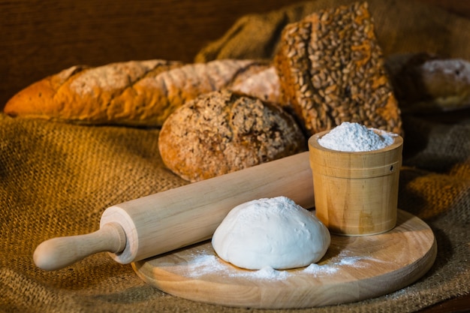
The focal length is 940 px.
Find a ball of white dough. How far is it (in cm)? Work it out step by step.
Pixel: (270, 236)
Endpoints: (213, 236), (329, 236)
Size in the image = 329 − 213 = 116 px
True size ≈ 10.6 cm
Distance from the camera = focal length × true size / size in the image = 940 × 10.6 / 116 = 85.9 cm
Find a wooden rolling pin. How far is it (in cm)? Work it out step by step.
Pixel: (179, 215)
Endpoints: (35, 262), (310, 170)
Size in the image = √((310 − 35)² + (262 − 170)²) = 290 px
True size ≈ 28.0 cm
Distance from the camera = focal length × true size / size in the image = 940 × 28.0 / 290 = 90.8 cm
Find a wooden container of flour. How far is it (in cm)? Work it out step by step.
Pixel: (356, 187)
Endpoints: (314, 135), (390, 229)
Size in the image = √((390 − 314)² + (229 − 135)²) = 121 px
True size ≈ 12.0 cm
Distance from the camera = focal length × true size / size in the image = 940 × 12.0 / 121 = 93.2 cm
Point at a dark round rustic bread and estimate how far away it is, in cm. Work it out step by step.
Pixel: (226, 135)
Endpoints: (158, 142), (298, 126)
Size in the image = √((298 − 158)² + (142 − 126)²) = 141 px
True size ≈ 16.6 cm
Distance from the camera = focal length × true size / size in the image = 940 × 16.6 / 141 = 110.7 cm
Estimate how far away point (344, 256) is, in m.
0.888
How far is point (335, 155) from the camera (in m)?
0.916
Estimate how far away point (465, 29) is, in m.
1.616
